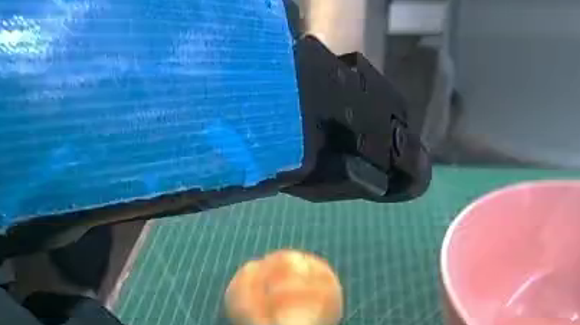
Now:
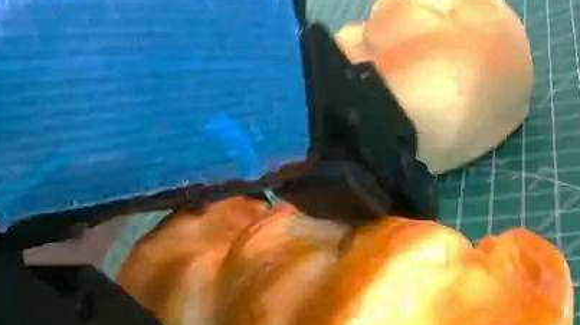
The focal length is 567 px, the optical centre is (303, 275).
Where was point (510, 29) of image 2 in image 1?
[334, 292]
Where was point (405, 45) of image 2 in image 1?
[287, 295]
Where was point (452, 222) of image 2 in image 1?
out of view
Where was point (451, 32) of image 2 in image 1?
[309, 293]
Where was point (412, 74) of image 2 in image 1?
[289, 312]
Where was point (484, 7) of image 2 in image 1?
[324, 280]
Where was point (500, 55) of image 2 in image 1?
[329, 306]
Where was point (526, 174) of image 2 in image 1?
out of view
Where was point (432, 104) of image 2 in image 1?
out of view
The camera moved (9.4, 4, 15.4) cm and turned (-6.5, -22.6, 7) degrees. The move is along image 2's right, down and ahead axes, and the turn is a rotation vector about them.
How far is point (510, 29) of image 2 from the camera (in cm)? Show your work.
Match in image 1: (334, 292)
Lens distortion: small
With the camera's turn undone = (334, 292) rotated by (6.5, 22.6, -7) degrees = (574, 206)
Parallax in y = 206 - 29 = 177 px
Pixels from centre = 206 - 275 = -69 px
Depth = (focal length · move down - pixels from centre · move ahead) / parallax = (567 · 4 - (-69) · 15.4) / 177 = (2268 - (-1062.6)) / 177 = 3330.6 / 177 = 18.8 cm
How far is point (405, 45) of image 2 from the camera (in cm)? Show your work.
Match in image 1: (287, 295)
Lens distortion: small
With the camera's turn undone = (287, 295) rotated by (6.5, 22.6, -7) degrees = (519, 216)
Parallax in y = 216 - 45 = 171 px
Pixels from centre = 216 - 275 = -59 px
Depth = (focal length · move down - pixels from centre · move ahead) / parallax = (567 · 4 - (-59) · 15.4) / 171 = (2268 - (-908.6)) / 171 = 3176.6 / 171 = 18.6 cm
